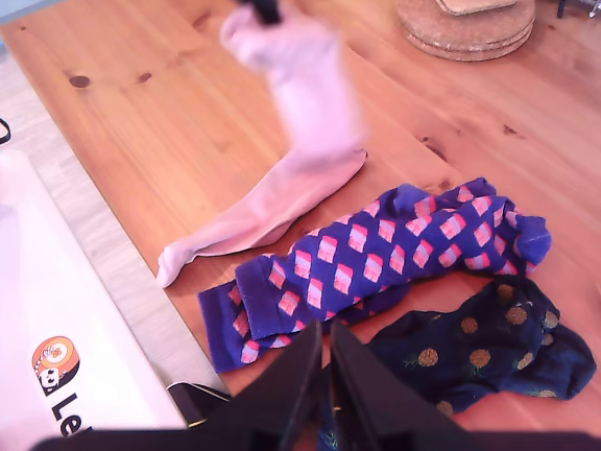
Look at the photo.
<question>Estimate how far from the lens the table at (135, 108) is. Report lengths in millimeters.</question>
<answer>598 mm</answer>
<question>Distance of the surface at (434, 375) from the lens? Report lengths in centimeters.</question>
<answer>35.2 cm</answer>
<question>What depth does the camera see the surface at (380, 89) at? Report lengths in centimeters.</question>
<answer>59.1 cm</answer>
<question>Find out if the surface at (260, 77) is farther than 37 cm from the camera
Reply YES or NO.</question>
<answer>YES</answer>
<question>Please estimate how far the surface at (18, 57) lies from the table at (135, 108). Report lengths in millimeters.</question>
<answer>217 mm</answer>
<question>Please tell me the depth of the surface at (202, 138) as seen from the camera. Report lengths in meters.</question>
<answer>0.560 m</answer>
